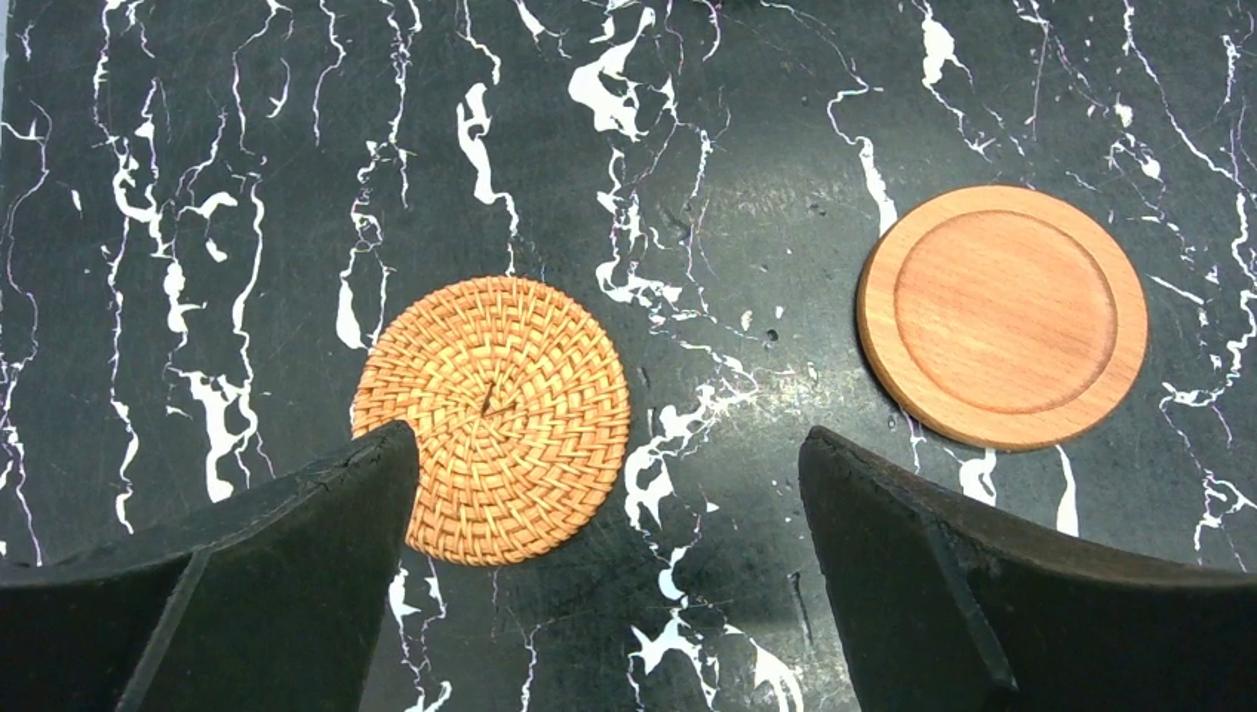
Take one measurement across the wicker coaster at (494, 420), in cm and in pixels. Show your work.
Actual span ≈ 9.9 cm
Edge pixels: (435, 290), (560, 544)
Apparent span = √((560 − 435)² + (544 − 290)²) = 283 px
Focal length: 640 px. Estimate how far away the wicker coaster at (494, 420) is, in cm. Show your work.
Distance = focal length × actual span / apparent span = 640 × 9.9 / 283 = 22.4 cm
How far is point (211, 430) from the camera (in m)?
0.233
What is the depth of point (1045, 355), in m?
0.204
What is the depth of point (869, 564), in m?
0.109
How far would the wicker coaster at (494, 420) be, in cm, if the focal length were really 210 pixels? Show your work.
Distance = focal length × actual span / apparent span = 210 × 9.9 / 283 = 7.3 cm
